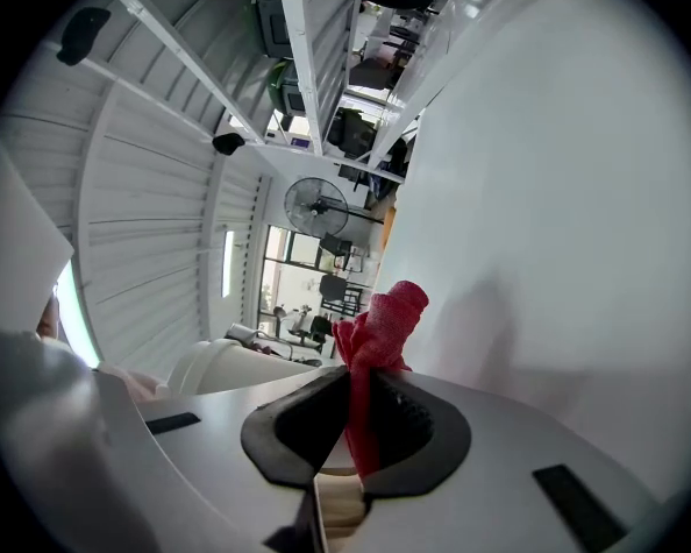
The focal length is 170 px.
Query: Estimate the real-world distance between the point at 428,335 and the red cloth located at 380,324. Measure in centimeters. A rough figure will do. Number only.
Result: 8
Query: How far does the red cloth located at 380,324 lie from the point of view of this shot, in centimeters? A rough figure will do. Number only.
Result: 10
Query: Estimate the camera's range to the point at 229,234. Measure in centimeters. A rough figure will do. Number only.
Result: 271
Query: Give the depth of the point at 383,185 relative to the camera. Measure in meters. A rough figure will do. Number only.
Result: 1.49
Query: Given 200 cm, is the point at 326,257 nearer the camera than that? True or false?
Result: false
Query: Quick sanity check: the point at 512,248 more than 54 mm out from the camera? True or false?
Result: true
